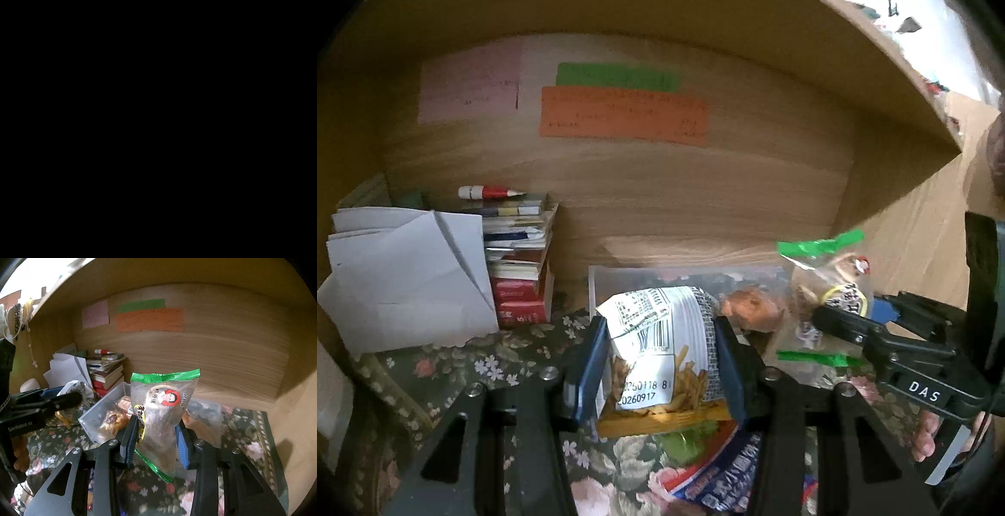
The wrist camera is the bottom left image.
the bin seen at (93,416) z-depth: 0.235 m.
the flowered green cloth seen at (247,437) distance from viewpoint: 0.226 m.
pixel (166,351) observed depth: 0.323 m.
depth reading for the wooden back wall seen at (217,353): 0.268 m.
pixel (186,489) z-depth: 0.152 m.
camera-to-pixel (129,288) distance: 0.246 m.
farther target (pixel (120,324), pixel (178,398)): Pixel (120,324).
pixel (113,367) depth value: 0.348 m.
